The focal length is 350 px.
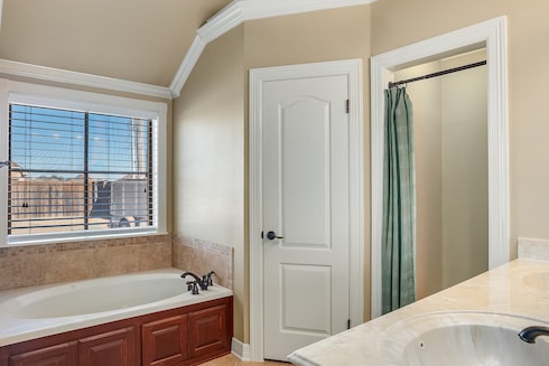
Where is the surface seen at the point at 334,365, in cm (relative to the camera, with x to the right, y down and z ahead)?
(13, 39, 74)

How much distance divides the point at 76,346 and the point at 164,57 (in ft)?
8.25

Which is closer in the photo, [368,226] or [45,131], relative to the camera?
[368,226]

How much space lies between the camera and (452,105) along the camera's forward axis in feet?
10.0

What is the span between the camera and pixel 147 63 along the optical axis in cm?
336

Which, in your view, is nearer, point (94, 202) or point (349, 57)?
point (349, 57)

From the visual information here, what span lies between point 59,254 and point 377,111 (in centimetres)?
290

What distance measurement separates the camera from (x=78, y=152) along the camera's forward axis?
331cm

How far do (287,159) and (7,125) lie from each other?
235 cm

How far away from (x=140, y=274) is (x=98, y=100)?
1727 mm

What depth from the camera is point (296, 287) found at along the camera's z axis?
8.39 feet

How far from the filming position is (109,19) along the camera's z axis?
2.86 metres

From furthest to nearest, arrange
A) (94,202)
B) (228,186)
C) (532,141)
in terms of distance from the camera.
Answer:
1. (94,202)
2. (228,186)
3. (532,141)

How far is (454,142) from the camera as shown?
118 inches

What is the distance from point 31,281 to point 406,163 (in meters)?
3.12

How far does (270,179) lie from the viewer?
2.62 metres

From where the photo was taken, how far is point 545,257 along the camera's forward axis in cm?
167

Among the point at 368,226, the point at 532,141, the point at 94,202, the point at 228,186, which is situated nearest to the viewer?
the point at 532,141

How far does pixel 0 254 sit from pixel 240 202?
2.01 m

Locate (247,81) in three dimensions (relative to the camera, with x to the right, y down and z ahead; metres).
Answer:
(-0.21, -0.77, 2.69)

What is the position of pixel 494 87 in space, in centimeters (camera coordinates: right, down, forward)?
(114, -49, 185)

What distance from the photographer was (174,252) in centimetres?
367

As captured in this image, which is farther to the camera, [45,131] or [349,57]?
[45,131]
